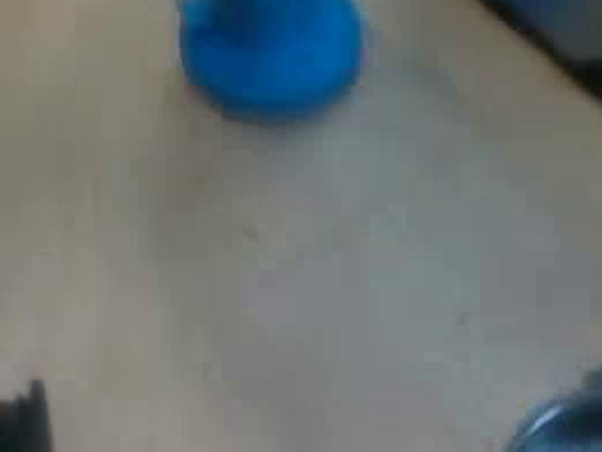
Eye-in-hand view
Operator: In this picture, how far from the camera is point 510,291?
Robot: 0.360 metres
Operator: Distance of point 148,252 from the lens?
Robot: 0.379 metres
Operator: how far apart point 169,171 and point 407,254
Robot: 0.072 metres
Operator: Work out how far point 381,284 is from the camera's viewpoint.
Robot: 0.366 metres
